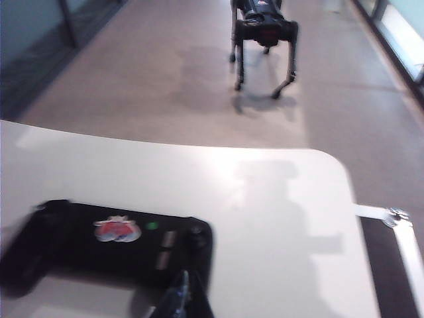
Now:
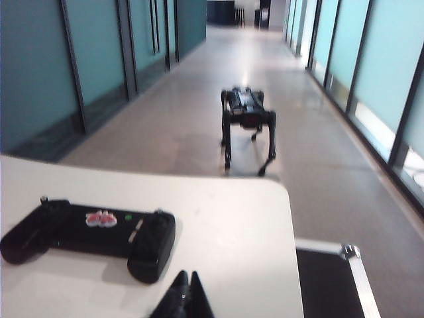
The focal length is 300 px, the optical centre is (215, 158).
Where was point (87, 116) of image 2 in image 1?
[76, 26]
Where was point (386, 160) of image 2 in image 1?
[414, 78]
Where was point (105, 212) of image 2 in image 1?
[120, 217]
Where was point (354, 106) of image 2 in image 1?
[382, 9]
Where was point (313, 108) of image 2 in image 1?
[333, 12]
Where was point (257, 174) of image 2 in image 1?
[271, 97]
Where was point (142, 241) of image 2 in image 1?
[177, 272]
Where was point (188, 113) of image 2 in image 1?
[191, 19]
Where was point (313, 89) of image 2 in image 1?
out of view
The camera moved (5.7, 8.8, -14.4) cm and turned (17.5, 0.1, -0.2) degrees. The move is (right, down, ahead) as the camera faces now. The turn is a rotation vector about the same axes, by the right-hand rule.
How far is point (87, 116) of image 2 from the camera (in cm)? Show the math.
Same point in image 1: (76, 26)
Lens distortion: small
Corrected for the turn = (76, 26) rotated by (-17.5, -0.1, 0.2) degrees = (87, 125)
Parallax in y = 125 − 116 = 9 px, too small to triangulate
Estimated depth ≈ 243.3 cm
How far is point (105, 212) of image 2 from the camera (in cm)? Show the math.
Same point in image 1: (120, 217)
Lens distortion: small
Corrected for the turn = (120, 217) rotated by (-17.5, -0.1, 0.2) degrees = (108, 321)
Parallax in y = 321 − 212 = 109 px
Pixels from centre = 321 − 158 = 163 px
Depth = (focal length × move down − pixels from centre × move ahead) / parallax = (300 × 8.8 − 163 × (-14.4)) / 109 = (2640 − (-2347.2)) / 109 = 4987.2 / 109 = 45.8 cm
